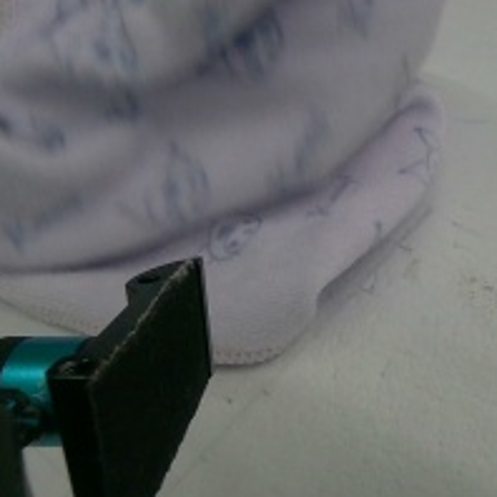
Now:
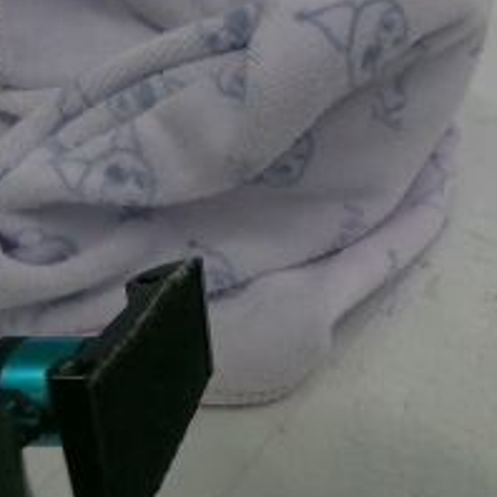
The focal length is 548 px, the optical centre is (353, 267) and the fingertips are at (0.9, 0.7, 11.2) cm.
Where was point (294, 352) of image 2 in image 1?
[282, 317]
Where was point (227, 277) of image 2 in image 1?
[220, 246]
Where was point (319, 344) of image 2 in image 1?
[305, 311]
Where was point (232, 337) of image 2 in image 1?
[223, 299]
